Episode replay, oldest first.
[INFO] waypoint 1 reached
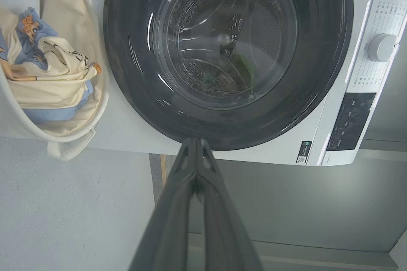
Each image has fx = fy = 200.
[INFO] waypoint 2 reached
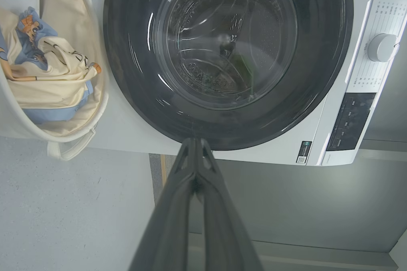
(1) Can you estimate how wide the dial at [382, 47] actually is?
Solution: around 5.4 cm
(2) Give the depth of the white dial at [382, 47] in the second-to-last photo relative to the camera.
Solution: around 38.5 cm
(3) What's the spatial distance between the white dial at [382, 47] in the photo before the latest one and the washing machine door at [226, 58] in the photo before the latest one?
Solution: around 32.5 cm
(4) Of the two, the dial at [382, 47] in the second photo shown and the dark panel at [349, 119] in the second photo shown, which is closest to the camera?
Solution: the dial
